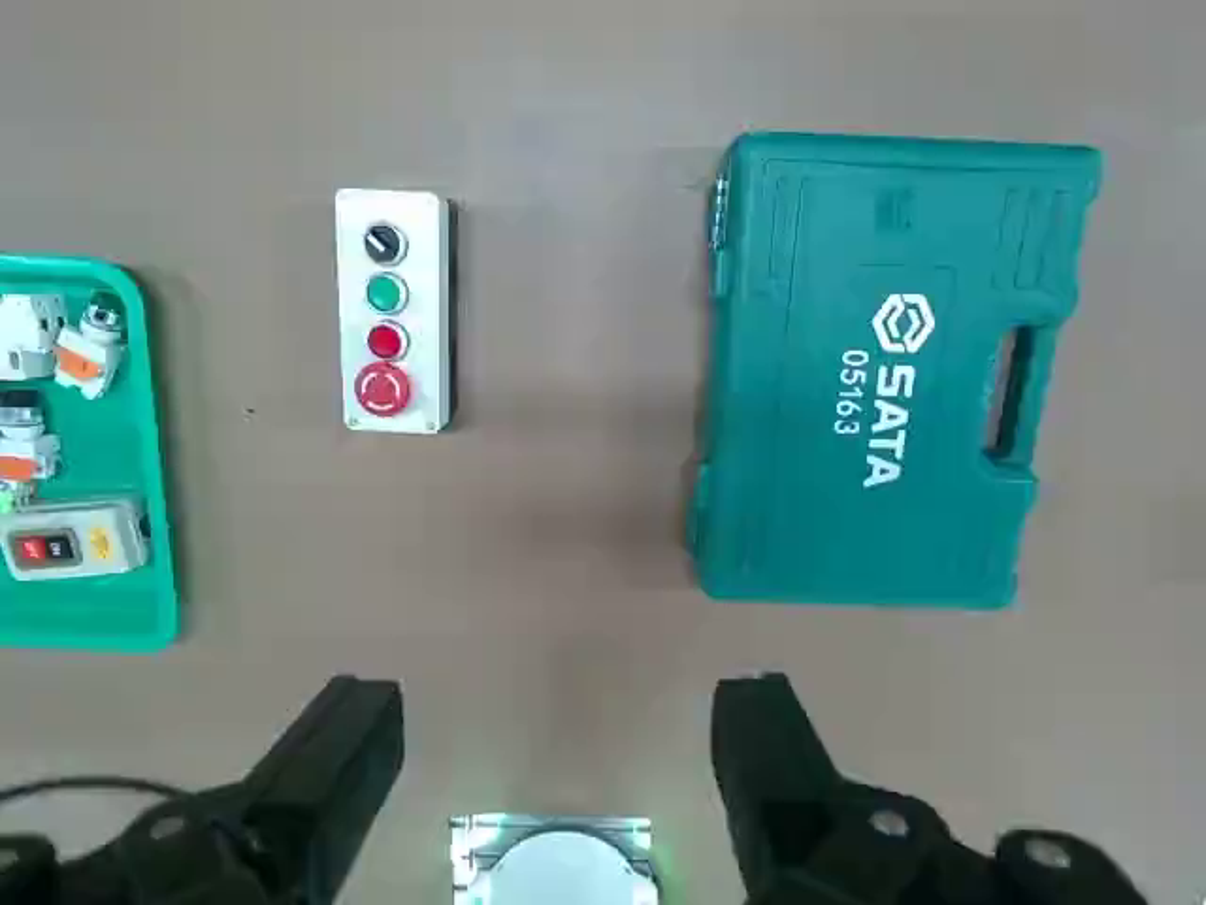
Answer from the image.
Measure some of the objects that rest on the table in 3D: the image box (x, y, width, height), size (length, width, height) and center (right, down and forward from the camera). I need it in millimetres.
- green plastic tool case: [690, 134, 410, 475], [332, 255, 77], [202, -55, 555] mm

